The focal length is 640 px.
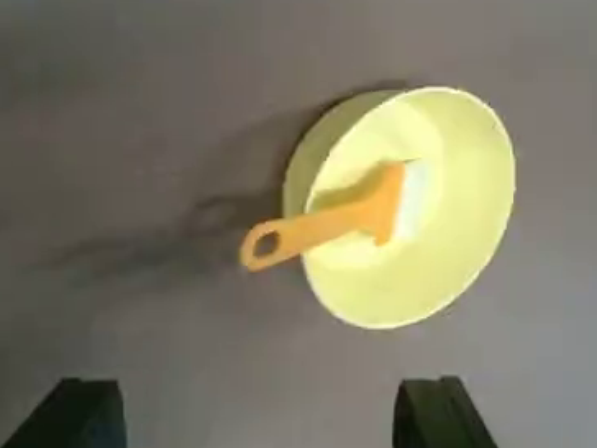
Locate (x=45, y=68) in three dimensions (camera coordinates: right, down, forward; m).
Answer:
(-0.096, -0.059, 0.238)

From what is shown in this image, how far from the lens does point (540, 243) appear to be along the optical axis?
1.348 feet

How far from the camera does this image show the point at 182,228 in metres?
0.290

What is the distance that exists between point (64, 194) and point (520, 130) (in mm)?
252

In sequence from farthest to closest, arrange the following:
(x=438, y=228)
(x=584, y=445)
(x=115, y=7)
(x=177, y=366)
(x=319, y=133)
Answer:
(x=584, y=445), (x=438, y=228), (x=177, y=366), (x=319, y=133), (x=115, y=7)

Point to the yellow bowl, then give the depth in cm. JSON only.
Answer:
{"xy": [474, 178], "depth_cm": 32.5}

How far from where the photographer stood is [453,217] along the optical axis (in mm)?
337

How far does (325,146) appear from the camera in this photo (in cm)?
26.7

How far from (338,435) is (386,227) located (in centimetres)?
15.0

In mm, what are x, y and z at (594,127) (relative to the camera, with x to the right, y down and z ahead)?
(186, -61, 393)

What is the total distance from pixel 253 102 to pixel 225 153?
26 millimetres

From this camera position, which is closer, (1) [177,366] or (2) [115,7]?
(2) [115,7]

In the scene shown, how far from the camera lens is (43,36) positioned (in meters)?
0.234

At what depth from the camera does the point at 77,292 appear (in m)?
0.279

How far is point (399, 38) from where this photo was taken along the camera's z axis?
30.4 cm

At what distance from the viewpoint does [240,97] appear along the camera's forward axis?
0.279m

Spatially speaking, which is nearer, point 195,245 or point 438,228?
point 195,245

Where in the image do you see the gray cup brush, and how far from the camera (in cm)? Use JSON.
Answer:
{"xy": [330, 227], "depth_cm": 27.3}

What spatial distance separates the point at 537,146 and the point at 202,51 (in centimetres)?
21.6
